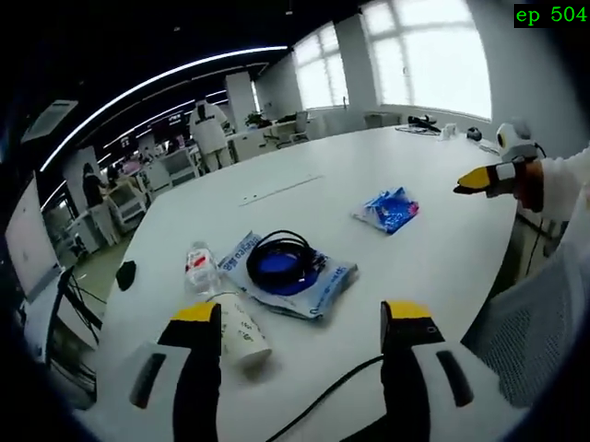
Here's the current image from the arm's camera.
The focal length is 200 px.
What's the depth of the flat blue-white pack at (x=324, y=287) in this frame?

About 26 centimeters from the camera.

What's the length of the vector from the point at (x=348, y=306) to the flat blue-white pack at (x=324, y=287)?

Somewhere around 4 centimeters.

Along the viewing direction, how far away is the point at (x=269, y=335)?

Estimated at 22 centimeters.

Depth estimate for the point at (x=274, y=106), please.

I'd estimate 541 centimeters.

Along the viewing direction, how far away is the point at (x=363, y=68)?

Around 227 centimeters.

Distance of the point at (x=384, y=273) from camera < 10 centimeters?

no

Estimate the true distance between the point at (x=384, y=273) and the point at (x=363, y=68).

It's about 329 centimeters.

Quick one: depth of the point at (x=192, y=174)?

It's about 233 centimeters away.

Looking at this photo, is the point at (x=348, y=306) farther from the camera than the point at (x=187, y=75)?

no

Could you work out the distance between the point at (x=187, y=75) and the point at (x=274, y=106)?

Estimated: 296 centimeters.

